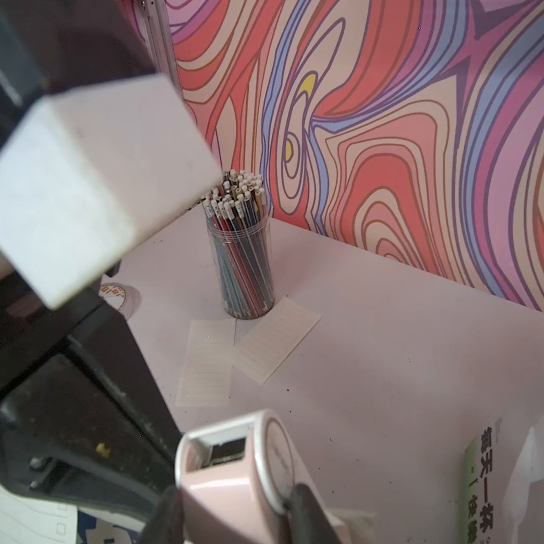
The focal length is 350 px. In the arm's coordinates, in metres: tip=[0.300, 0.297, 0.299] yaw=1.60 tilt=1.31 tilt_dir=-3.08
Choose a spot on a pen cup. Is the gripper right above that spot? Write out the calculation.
Pen cup: pixel (242, 263)
Spot straight below the gripper: (243, 504)
Gap right in the picture ≈ -0.020 m
Gap up in the picture ≈ 0.350 m
Picture right, in the arm's axes = (cos(yaw), sin(yaw)) = (cos(1.60), sin(1.60)) = (-0.029, 1.000)
Picture up, in the arm's axes = (-sin(yaw), cos(yaw)) = (-1.000, -0.029)
Move = gap right × picture right + gap up × picture up = -0.020 × (-0.029, 1.000) + 0.350 × (-1.000, -0.029) = (-0.349, -0.030) m
Goal = tip + move = (0.300, 0.297) + (-0.349, -0.030) = (-0.049, 0.267) m
Distance to move = √((-0.349)² + (-0.030)²) = 0.350 m
Lined up (within 0.02 m)? 0.350 ≥ 0.02, so no
